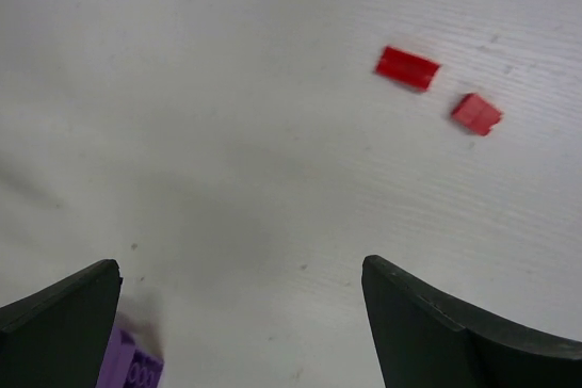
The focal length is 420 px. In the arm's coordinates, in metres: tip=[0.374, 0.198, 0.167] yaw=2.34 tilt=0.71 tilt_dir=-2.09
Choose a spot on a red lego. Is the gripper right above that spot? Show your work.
Red lego: pixel (473, 112)
Spot straight below the gripper: (296, 200)
Error right in the image ≈ 0.102 m
Error up in the image ≈ 0.056 m
Image right, in the arm's axes = (cos(yaw), sin(yaw)) = (cos(2.34), sin(2.34)) = (-0.696, 0.718)
Image up, in the arm's axes = (-sin(yaw), cos(yaw)) = (-0.718, -0.696)
Move = error right × image right + error up × image up = 0.102 × (-0.696, 0.718) + 0.056 × (-0.718, -0.696) = (-0.111, 0.034) m
New position = tip + move = (0.374, 0.198) + (-0.111, 0.034) = (0.263, 0.232) m
Length of the move = √((-0.111)² + 0.034²) = 0.116 m
Lined up (within 0.02 m)? 0.116 ≥ 0.02, so no
